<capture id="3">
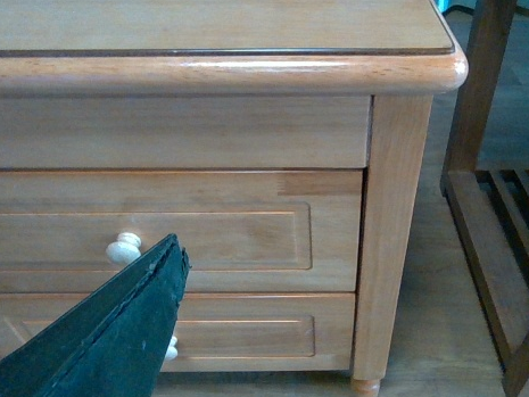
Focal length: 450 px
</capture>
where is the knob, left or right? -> left
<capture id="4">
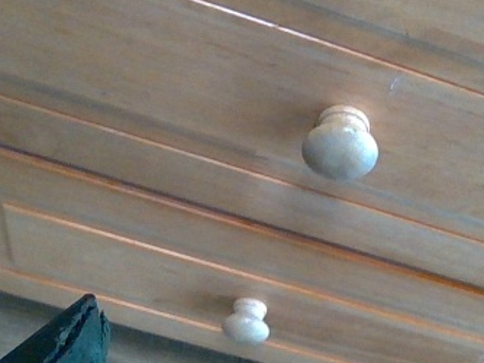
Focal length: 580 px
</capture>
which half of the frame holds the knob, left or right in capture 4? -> right
